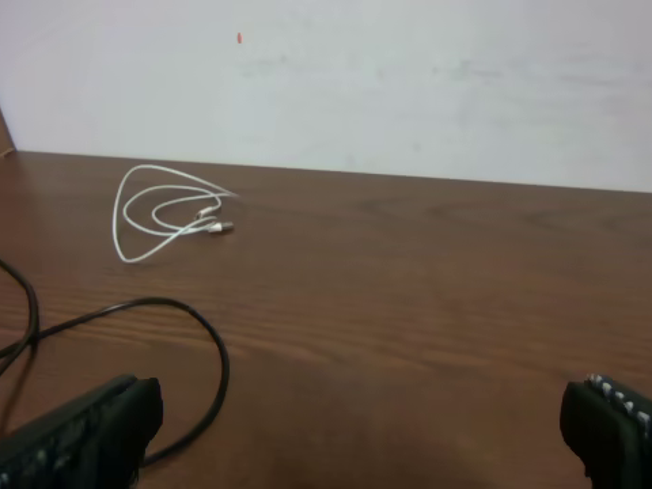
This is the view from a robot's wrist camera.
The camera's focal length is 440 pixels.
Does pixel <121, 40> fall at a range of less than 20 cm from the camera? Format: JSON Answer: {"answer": false}
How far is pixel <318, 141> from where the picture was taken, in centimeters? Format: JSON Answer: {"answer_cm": 60.9}
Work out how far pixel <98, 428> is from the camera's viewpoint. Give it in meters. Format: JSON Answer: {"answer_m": 0.075}
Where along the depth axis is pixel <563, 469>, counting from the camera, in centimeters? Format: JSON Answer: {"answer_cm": 24.5}
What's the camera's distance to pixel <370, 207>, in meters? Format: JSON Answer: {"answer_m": 0.529}
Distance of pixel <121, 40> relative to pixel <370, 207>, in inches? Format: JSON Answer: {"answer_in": 15.2}
